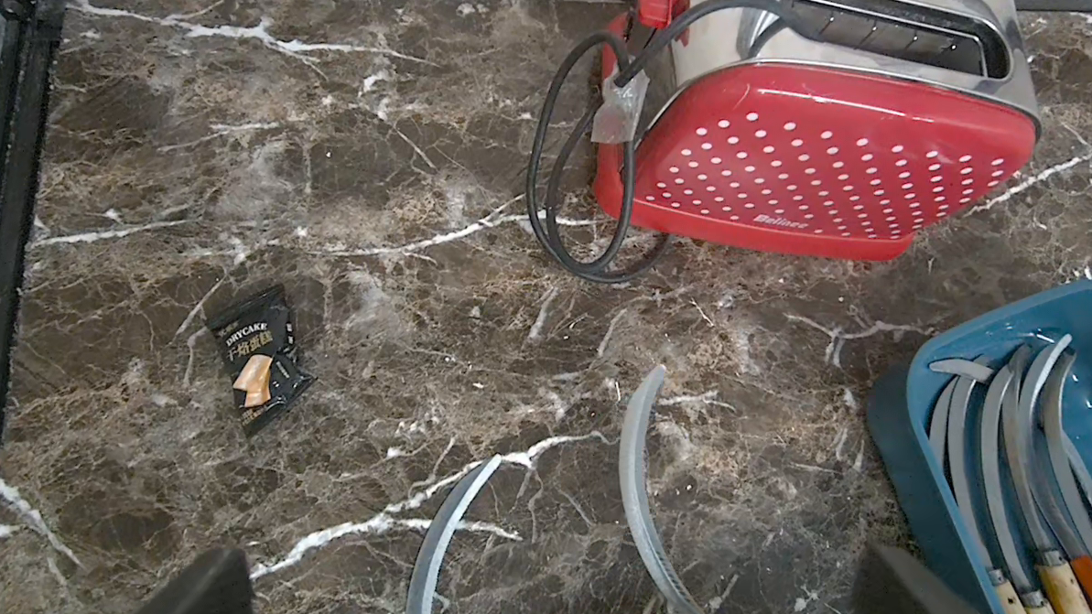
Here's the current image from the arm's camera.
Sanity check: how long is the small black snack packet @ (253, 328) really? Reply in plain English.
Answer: A ruler laid along the small black snack packet @ (253, 328) would read about 76 millimetres.
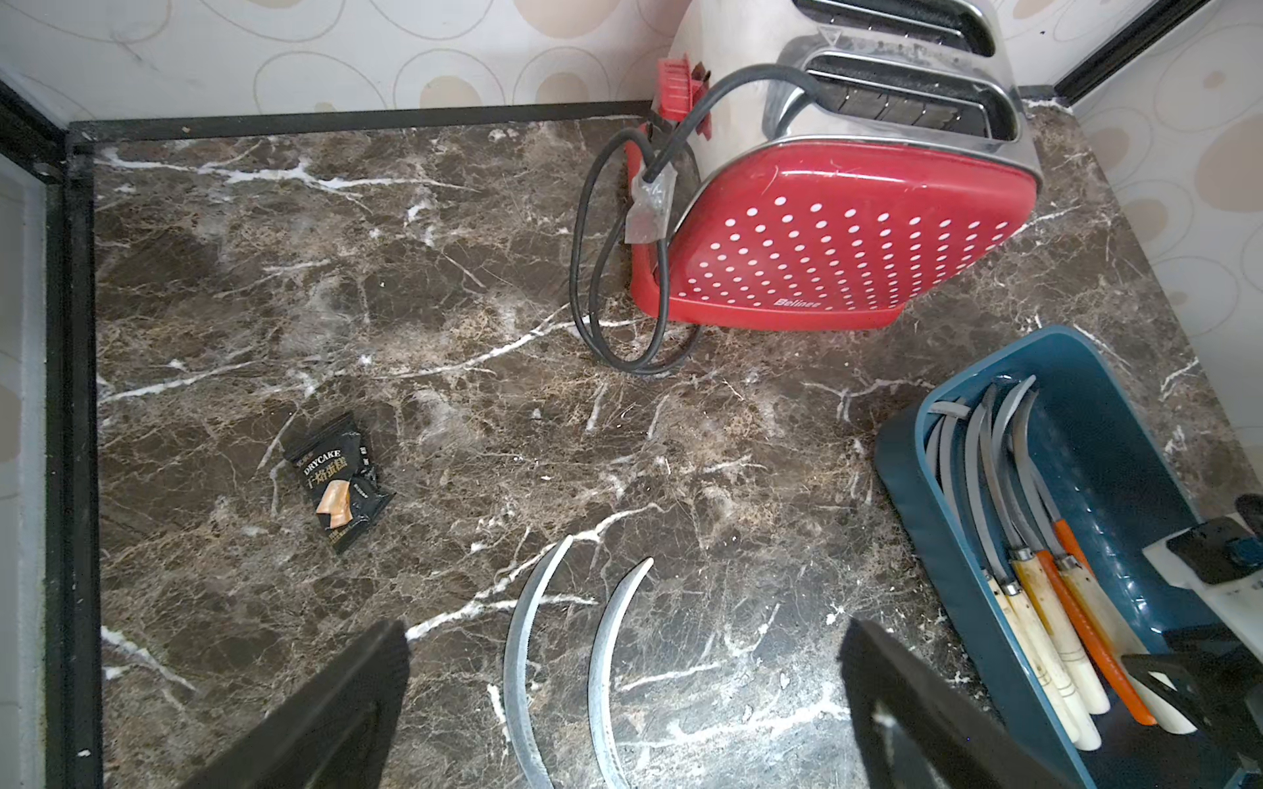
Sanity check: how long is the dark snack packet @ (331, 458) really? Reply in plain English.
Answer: A ruler laid along the dark snack packet @ (331, 458) would read about 75 millimetres.
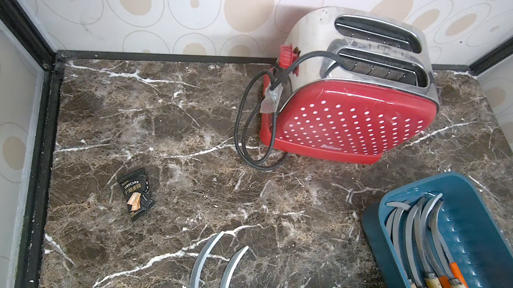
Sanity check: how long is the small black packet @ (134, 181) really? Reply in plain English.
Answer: A ruler laid along the small black packet @ (134, 181) would read about 76 millimetres.
